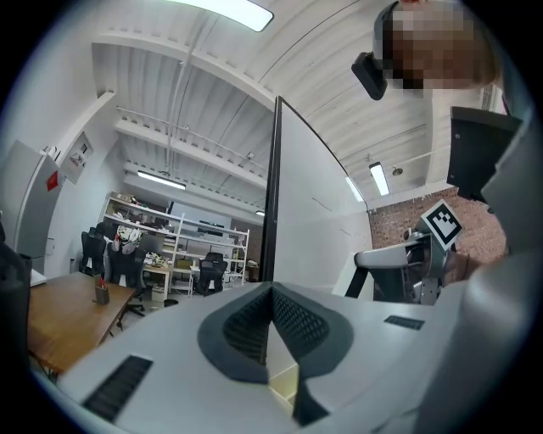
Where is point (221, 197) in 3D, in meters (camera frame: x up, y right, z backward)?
(0.653, -1.895, -4.481)

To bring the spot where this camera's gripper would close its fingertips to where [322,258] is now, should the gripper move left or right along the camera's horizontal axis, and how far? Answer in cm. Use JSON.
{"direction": "right", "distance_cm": 13.3}

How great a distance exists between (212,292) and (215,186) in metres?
3.12

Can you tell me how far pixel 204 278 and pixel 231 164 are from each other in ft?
8.41

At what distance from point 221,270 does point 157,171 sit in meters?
3.53

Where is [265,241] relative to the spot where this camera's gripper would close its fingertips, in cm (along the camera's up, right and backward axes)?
(0.7, -2.3, -11.8)

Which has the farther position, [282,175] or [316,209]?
[316,209]

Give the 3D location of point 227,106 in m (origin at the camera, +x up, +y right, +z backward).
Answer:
(1.665, -0.695, -1.535)

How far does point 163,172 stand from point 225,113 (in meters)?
2.19

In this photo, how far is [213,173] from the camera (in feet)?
10.75

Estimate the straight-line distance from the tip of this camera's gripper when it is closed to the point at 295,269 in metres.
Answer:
0.17

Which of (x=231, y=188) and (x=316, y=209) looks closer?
(x=316, y=209)

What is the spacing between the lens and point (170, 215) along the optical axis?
306.4 cm

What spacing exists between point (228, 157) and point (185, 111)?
4.194 ft

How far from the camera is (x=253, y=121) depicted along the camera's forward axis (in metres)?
1.81

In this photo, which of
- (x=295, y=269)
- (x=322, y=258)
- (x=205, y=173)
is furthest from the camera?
(x=205, y=173)

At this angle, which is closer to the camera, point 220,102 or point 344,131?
point 220,102

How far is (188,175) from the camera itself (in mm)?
3322

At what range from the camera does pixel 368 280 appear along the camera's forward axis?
807 mm

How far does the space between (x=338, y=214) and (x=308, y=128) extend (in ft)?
1.37

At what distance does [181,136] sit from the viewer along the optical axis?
6.544 ft

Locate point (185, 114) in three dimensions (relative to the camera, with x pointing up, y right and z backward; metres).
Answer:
(1.710, -1.490, -1.573)

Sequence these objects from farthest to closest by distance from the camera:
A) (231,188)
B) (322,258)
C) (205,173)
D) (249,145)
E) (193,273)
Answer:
(231,188) > (205,173) > (193,273) > (249,145) > (322,258)

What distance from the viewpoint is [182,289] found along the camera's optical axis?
2.83 m

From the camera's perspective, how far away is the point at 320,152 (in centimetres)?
53.7

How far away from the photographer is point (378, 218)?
10.765 feet

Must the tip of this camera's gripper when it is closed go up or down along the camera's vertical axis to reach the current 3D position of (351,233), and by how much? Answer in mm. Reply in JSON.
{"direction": "down", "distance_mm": 39}
